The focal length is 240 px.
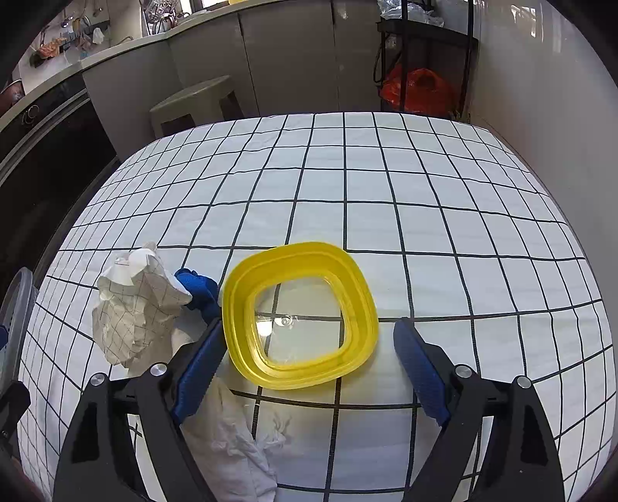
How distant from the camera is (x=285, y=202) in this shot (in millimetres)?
183

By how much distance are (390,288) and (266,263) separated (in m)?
0.072

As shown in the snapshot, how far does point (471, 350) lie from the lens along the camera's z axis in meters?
0.103

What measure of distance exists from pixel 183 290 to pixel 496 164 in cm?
32.7

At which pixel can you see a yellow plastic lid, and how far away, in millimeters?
[301,315], 129 millimeters

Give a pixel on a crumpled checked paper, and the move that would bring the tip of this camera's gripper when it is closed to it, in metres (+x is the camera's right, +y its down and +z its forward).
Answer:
[135, 305], offset (-0.076, -0.019, -0.049)

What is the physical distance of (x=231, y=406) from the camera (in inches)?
3.70

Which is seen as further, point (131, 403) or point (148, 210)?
point (148, 210)

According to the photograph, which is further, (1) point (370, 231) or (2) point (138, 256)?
(1) point (370, 231)

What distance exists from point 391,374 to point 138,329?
11.9 cm

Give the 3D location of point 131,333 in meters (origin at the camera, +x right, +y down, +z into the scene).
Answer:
(-0.077, 0.030, 0.077)

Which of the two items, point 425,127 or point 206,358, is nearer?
point 206,358

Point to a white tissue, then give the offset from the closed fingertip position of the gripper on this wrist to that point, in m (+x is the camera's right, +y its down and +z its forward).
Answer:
(232, 436), offset (-0.037, 0.042, -0.047)

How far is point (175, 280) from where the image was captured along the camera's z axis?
0.096 meters

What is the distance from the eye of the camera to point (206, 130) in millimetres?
293

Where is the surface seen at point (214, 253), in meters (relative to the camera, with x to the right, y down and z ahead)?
(-0.069, -0.007, 0.161)

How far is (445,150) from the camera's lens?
0.712 feet

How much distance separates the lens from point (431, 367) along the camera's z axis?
0.072 meters

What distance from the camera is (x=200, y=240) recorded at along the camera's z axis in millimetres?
170

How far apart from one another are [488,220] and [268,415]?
21.1cm
